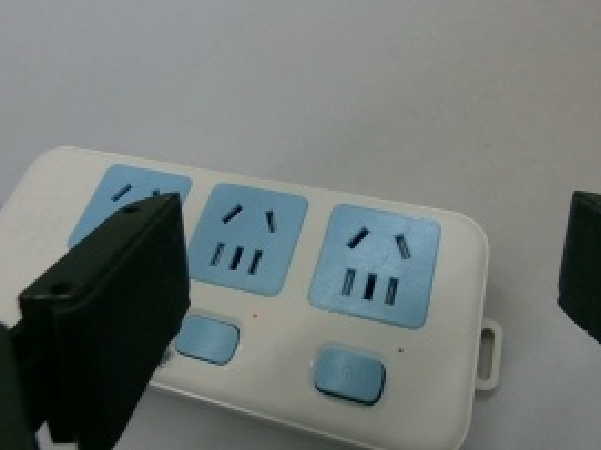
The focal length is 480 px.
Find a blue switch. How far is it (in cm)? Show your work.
Position in the image: (349, 371)
Edges: (316, 365), (382, 384)
Apparent span = √((382 − 316)² + (384 − 365)²) = 69 px
Real span ≈ 1.9 cm
Depth = focal length × real span / apparent span = 480 × 1.9 / 69 = 13.2 cm
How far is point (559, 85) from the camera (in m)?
0.210
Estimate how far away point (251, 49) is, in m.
0.239
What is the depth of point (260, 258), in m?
0.153
